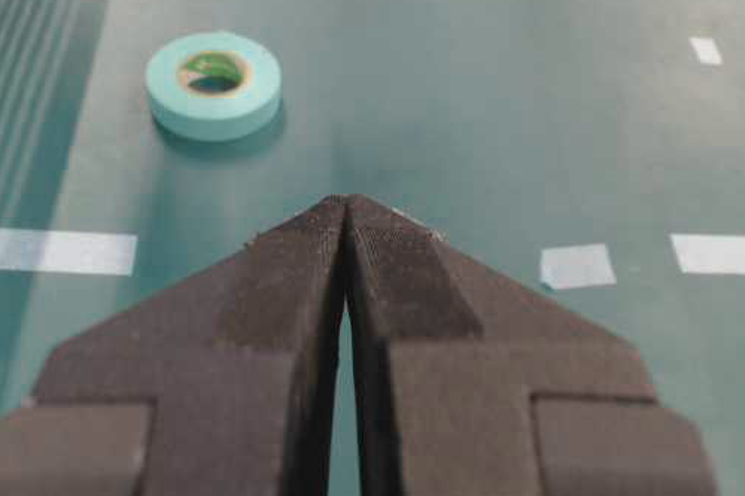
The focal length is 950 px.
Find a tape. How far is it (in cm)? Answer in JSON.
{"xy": [213, 85], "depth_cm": 38.9}
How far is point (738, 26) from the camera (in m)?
0.45
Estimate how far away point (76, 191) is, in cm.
34.5
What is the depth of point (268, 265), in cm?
11.1
